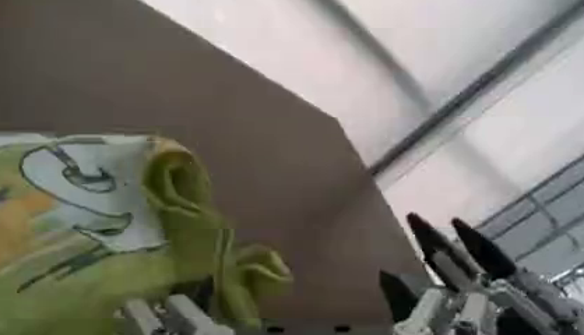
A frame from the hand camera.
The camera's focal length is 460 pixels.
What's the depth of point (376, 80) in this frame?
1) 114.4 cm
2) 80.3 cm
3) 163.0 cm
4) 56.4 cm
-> 1
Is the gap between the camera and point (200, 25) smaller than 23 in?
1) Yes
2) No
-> 2
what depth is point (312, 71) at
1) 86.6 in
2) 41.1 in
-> 2
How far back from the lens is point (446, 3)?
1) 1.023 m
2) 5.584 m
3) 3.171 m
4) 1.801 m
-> 1
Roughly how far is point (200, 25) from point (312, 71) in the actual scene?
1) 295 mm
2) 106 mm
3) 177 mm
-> 1
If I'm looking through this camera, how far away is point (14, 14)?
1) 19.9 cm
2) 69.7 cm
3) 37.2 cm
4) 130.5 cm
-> 3
